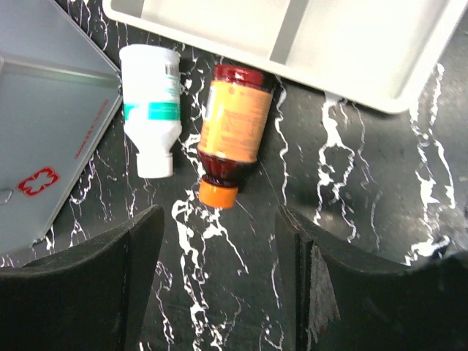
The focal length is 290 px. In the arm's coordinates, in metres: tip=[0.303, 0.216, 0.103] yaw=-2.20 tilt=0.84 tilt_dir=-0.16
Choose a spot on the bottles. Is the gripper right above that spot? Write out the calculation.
Bottles: pixel (235, 121)
Where the gripper would land: (271, 184)
Error right in the picture ≈ -0.013 m
Error up in the picture ≈ 0.048 m
Picture right, in the arm's axes = (cos(yaw), sin(yaw)) = (cos(-2.20), sin(-2.20)) = (-0.589, -0.808)
Picture up, in the arm's axes = (-sin(yaw), cos(yaw)) = (0.808, -0.589)
Move = error right × picture right + error up × picture up = -0.013 × (-0.589, -0.808) + 0.048 × (0.808, -0.589) = (0.046, -0.018) m
Target = tip + move = (0.303, 0.216) + (0.046, -0.018) = (0.349, 0.198) m
Length of the move = √(0.046² + (-0.018)²) = 0.049 m
Lined up (within 0.02 m)? 0.049 ≥ 0.02, so no
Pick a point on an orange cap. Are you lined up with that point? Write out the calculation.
Orange cap: pixel (218, 195)
Where the gripper would land: (271, 184)
Error right in the picture ≈ -0.029 m
Error up in the picture ≈ -0.005 m
Picture right, in the arm's axes = (cos(yaw), sin(yaw)) = (cos(-2.20), sin(-2.20)) = (-0.589, -0.808)
Picture up, in the arm's axes = (-sin(yaw), cos(yaw)) = (0.808, -0.589)
Move = error right × picture right + error up × picture up = -0.029 × (-0.589, -0.808) + (-0.005) × (0.808, -0.589) = (0.013, 0.026) m
Target = tip + move = (0.303, 0.216) + (0.013, 0.026) = (0.316, 0.242) m
Length of the move = √(0.013² + 0.026²) = 0.029 m
Lined up (within 0.02 m)? 0.029 ≥ 0.02, so no
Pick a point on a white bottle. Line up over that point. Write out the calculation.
White bottle: pixel (151, 99)
Where the gripper would land: (271, 184)
Error right in the picture ≈ -0.082 m
Error up in the picture ≈ 0.065 m
Picture right, in the arm's axes = (cos(yaw), sin(yaw)) = (cos(-2.20), sin(-2.20)) = (-0.589, -0.808)
Picture up, in the arm's axes = (-sin(yaw), cos(yaw)) = (0.808, -0.589)
Move = error right × picture right + error up × picture up = -0.082 × (-0.589, -0.808) + 0.065 × (0.808, -0.589) = (0.101, 0.028) m
Target = tip + move = (0.303, 0.216) + (0.101, 0.028) = (0.404, 0.244) m
Length of the move = √(0.101² + 0.028²) = 0.105 m
Lined up to begin with (within 0.02 m)? 0.105 ≥ 0.02, so no
